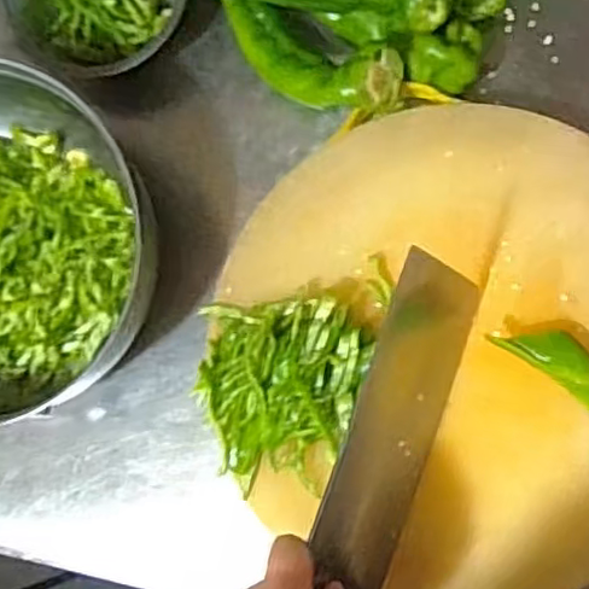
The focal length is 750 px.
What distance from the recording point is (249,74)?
624mm

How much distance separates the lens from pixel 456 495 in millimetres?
508

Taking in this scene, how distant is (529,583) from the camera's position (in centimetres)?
49.3

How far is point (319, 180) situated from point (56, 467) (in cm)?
30.7

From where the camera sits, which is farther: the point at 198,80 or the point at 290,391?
the point at 198,80

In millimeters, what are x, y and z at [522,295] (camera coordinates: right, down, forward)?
(165, 0, 522)

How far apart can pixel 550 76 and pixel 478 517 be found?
13.37 inches

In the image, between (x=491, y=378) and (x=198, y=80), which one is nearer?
(x=491, y=378)

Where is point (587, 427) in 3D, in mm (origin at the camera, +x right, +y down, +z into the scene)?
(204, 93, 488)

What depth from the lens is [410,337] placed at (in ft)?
1.631

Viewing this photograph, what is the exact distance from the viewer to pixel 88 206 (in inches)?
24.77

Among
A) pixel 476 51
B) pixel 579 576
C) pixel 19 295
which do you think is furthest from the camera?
pixel 19 295

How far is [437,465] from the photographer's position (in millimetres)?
515

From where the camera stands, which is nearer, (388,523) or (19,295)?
(388,523)

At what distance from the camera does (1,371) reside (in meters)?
0.635

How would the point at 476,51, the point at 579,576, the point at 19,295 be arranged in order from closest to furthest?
the point at 579,576
the point at 476,51
the point at 19,295

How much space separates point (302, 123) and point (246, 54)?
6.4 centimetres

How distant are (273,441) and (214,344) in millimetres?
85

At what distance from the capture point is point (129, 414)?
62.3 centimetres

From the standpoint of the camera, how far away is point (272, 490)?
1.793 ft

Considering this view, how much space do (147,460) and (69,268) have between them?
15.9 centimetres

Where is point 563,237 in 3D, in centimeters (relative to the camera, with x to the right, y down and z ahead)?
(19.4, -4.2, 52.0)

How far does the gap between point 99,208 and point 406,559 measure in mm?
357
